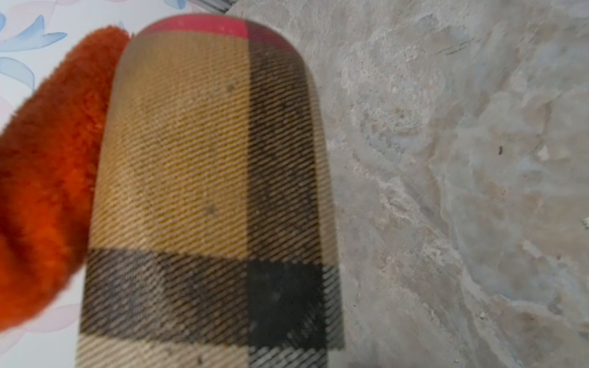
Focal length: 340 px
From this vantage point, how far off is the point at x=418, y=171 in inches? Return JSON.
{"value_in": 12.0}

How much more remote from the camera is the point at x=401, y=325 than the point at x=518, y=359 in inches? Return JSON.
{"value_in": 2.0}

Can you tell how far the point at x=15, y=5 is from the camera in inches? Return JSON.
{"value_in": 18.7}

